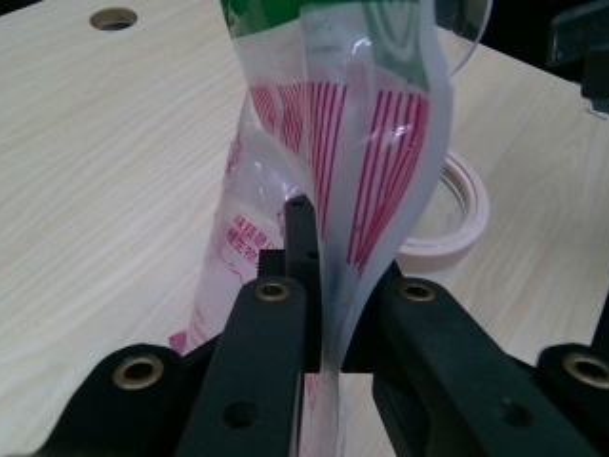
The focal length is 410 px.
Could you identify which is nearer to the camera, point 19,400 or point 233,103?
point 19,400

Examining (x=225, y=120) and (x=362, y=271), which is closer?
(x=362, y=271)

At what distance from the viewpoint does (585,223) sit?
325 mm

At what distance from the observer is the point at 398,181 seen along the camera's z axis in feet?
0.25

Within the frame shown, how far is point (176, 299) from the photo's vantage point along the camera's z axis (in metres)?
0.26

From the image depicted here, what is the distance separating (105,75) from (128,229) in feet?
0.60

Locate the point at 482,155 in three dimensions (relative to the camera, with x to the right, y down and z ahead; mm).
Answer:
(154, -64, 361)

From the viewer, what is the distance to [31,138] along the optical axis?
323 mm

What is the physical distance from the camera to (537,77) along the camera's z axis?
43.8 cm

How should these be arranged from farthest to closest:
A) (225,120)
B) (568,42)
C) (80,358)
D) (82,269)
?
(225,120), (82,269), (80,358), (568,42)

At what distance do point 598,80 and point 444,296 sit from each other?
0.15m

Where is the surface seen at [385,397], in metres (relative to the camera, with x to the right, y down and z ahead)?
(0.015, 0.032, 0.078)

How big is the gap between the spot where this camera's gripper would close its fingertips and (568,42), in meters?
0.18

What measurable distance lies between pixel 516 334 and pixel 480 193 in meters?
0.11

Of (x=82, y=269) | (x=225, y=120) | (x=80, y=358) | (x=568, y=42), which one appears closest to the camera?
(x=568, y=42)

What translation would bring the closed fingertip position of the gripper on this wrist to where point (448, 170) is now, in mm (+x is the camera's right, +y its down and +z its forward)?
(69, -33, 110)

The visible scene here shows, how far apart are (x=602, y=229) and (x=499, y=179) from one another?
0.08 m

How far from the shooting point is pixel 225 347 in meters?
0.06

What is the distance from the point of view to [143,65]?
0.39m

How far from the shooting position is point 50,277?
256 mm

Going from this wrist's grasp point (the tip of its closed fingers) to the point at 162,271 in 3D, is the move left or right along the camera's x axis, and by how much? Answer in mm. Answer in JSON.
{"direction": "left", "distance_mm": 99}

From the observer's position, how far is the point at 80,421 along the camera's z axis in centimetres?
5.0

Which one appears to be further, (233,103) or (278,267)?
(233,103)

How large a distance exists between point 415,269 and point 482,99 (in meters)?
0.28

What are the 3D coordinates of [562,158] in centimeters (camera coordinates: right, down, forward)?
(22.6, -6.1, 36.6)

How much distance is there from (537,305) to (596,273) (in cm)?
6.0

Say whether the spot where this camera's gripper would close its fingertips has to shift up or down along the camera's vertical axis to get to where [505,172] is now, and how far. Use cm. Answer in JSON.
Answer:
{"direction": "up", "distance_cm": 4.9}
